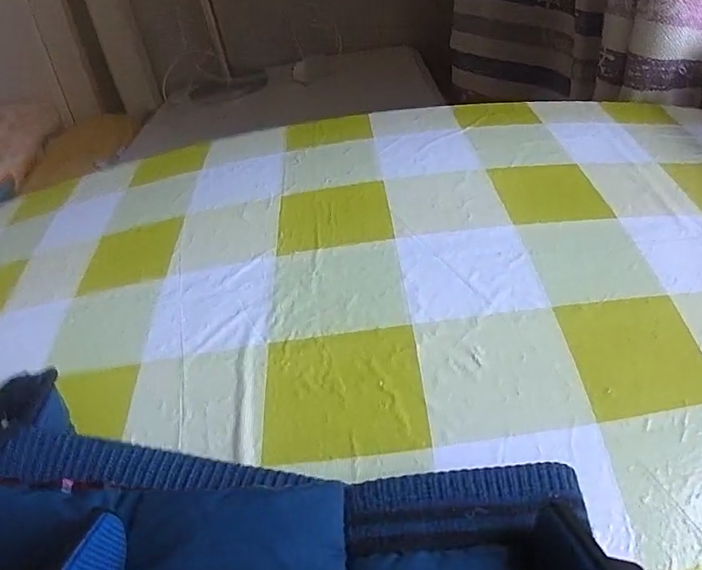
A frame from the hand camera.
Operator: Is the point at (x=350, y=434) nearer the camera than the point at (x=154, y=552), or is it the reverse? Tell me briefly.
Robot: the point at (x=154, y=552)
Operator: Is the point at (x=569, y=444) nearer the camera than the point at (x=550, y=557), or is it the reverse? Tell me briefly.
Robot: the point at (x=550, y=557)
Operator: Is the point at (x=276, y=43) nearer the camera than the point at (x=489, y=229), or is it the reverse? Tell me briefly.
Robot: the point at (x=489, y=229)
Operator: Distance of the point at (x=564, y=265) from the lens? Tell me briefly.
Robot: 22.9 cm or so.
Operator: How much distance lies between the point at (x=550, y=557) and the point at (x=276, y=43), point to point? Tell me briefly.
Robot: approx 103.3 cm
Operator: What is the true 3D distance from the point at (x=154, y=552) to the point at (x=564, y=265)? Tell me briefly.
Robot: Estimated: 20.5 cm.
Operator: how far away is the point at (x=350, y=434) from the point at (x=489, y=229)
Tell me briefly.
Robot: approx 13.1 cm
